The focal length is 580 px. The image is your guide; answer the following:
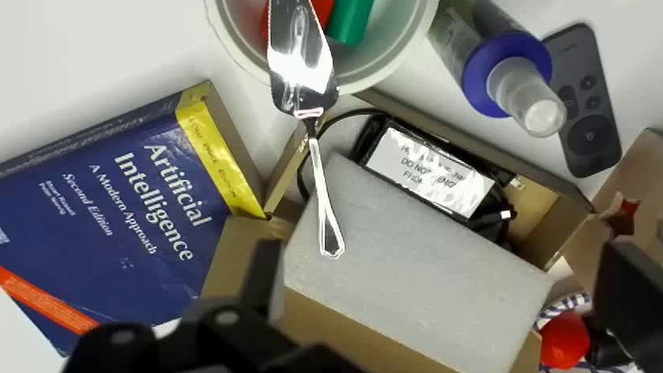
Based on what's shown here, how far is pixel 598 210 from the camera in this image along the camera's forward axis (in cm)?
53.8

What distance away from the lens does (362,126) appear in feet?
1.573

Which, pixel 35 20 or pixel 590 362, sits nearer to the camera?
pixel 35 20

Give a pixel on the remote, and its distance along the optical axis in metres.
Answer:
[583, 100], 0.489 metres

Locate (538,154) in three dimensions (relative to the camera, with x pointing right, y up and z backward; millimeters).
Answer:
(183, 28, -519)

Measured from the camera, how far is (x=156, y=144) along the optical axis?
44.3 centimetres

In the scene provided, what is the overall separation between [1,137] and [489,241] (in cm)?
43.3

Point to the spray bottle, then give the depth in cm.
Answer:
(505,64), 32.0 cm

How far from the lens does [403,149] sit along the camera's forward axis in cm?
46.8

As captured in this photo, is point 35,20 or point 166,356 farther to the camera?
point 35,20

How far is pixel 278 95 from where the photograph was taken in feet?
1.354

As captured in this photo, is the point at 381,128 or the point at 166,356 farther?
the point at 381,128

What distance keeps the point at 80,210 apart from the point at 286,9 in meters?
0.237

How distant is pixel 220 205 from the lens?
475 mm

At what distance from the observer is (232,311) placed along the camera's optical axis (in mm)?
115

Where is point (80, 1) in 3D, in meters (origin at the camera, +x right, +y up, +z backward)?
(-0.184, 0.136, -0.430)

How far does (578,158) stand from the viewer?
1.704 feet

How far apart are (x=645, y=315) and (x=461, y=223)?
0.373 m

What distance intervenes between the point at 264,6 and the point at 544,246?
32.7 centimetres
